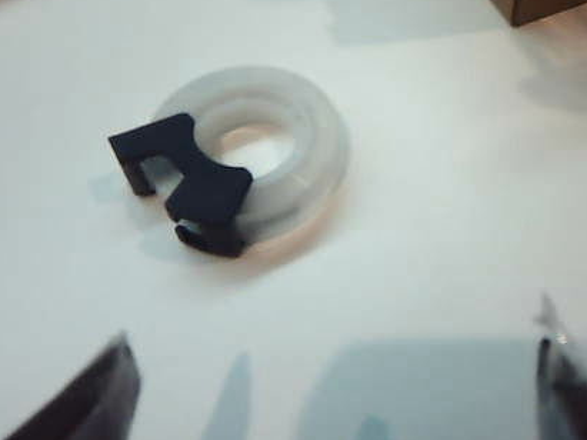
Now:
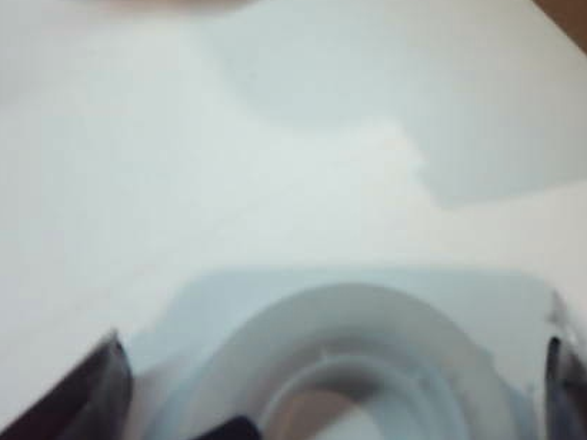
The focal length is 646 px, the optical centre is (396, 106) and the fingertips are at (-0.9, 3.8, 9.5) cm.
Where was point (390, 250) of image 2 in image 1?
[298, 61]
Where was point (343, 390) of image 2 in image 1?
[260, 128]
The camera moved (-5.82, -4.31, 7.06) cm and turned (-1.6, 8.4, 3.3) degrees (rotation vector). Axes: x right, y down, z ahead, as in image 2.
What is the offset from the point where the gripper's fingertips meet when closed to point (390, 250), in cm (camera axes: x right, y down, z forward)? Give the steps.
Match in image 1: (298, 61)
Lens distortion: small
Without the rotation = (298, 61) rotated by (1.6, -8.4, -3.3) degrees = (195, 50)
Parallax in y = 50 - 250 = -200 px
Pixels from centre = 50 - 106 = -56 px
Depth = (focal length * move down - pixels from centre * move ahead) / parallax = (646 * (-4.31) - (-56) * 7.06) / (-200) = (-2784.26 - (-395.36)) / (-200) = -2388.9 / (-200) = 11.9 cm
Right of the camera = (x - centre x) * depth / focal length = (390 - 396) * 11.9 / 646 = -0.1 cm
Down from the camera = (y - centre y) * depth / focal length = (250 - 106) * 11.9 / 646 = 2.7 cm
Offset = (right, down, depth) - fingertips = (-0.1, 2.7, 11.9) - (-0.9, 3.8, 9.5) = (0.8, -1.1, 2.4) cm
Would closing now pinch that exact spot? no
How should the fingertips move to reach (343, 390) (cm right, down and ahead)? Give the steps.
Match in image 1: (260, 128)
Lens distortion: small
Without the rotation = (260, 128) rotated by (1.6, -8.4, -3.3) degrees = (158, 121)
Parallax in y = 121 - 390 = -269 px
Pixels from centre = 121 - 106 = 15 px
Depth = (focal length * move down - pixels from centre * move ahead) / parallax = (646 * (-4.31) - 15 * 7.06) / (-269) = (-2784.26 - 105.9) / (-269) = -2890.16 / (-269) = 10.7 cm
Right of the camera = (x - centre x) * depth / focal length = (343 - 396) * 10.7 / 646 = -0.9 cm
Down from the camera = (y - centre y) * depth / focal length = (390 - 106) * 10.7 / 646 = 4.7 cm
Offset = (right, down, depth) - fingertips = (-0.9, 4.7, 10.7) - (-0.9, 3.8, 9.5) = (0.0, 0.9, 1.2) cm
Would closing now pinch that exact spot? maybe
